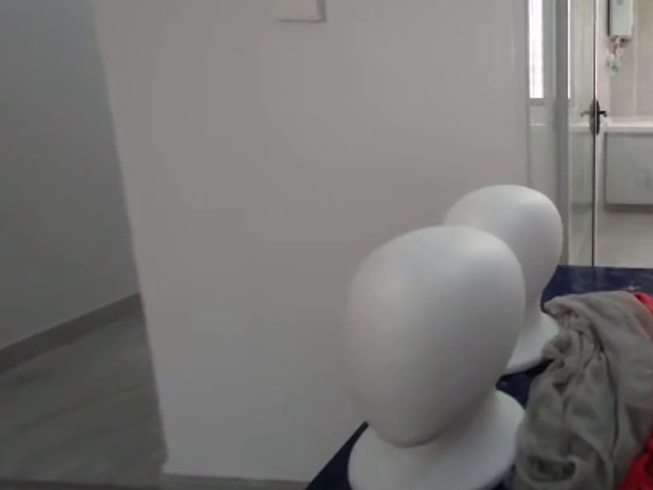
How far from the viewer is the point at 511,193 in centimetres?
67.2

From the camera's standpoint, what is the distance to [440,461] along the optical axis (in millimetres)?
557

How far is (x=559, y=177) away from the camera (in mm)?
1194

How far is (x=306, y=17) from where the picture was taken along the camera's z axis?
999mm

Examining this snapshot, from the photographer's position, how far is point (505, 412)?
1.931 feet

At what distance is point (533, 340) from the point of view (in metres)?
0.71

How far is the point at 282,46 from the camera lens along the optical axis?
1.06m

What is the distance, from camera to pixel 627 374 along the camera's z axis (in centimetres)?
56.2

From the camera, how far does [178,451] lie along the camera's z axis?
1.86m
